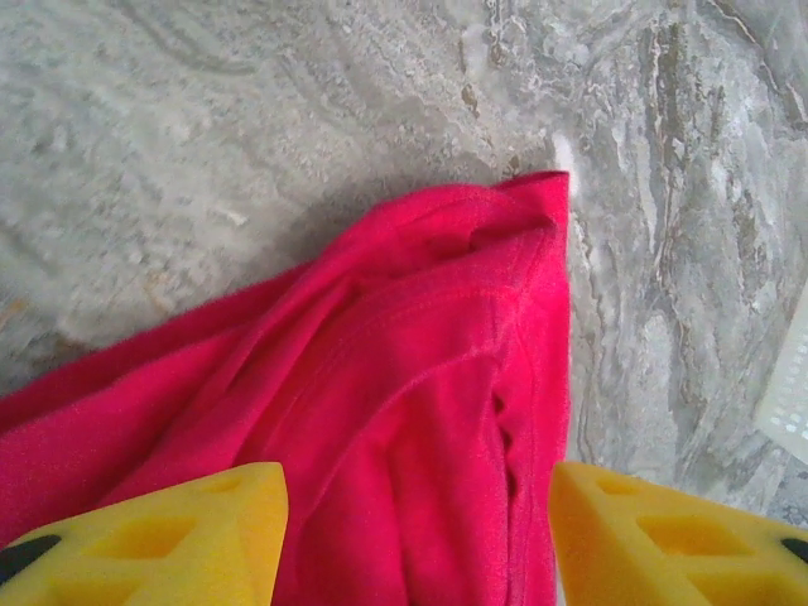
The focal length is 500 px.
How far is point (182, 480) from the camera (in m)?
0.12
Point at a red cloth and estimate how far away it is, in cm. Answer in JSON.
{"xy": [394, 369], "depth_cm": 14.1}
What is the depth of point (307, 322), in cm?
14.0
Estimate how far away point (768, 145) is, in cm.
33.8
